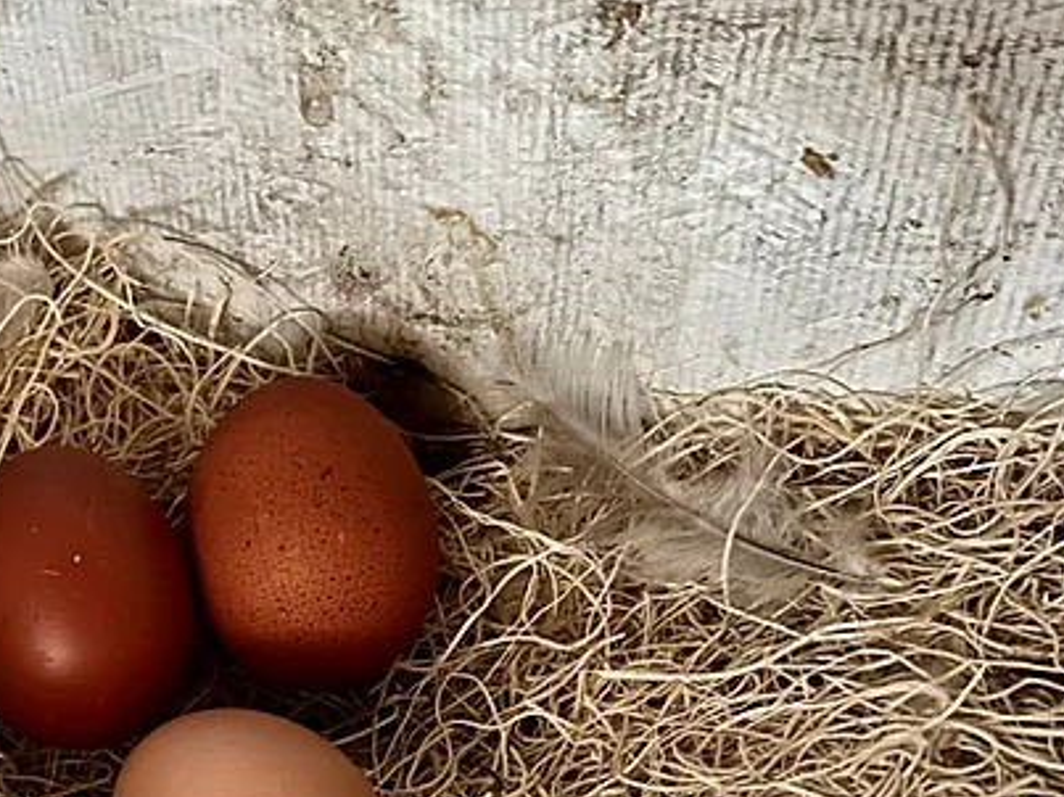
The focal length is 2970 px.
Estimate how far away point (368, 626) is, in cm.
54.3
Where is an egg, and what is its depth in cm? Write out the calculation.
Position in the image: (312, 537)
Endpoints: (289, 376), (336, 690)
Span in pixels = √((336 - 289)² + (690 - 376)²) = 317 px
Physical span ≈ 5.8 cm
Depth = focal length × physical span / span in pixels = 2970 × 5.8 / 317 = 54.3 cm
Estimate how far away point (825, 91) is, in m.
0.523
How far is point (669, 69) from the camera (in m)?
0.528
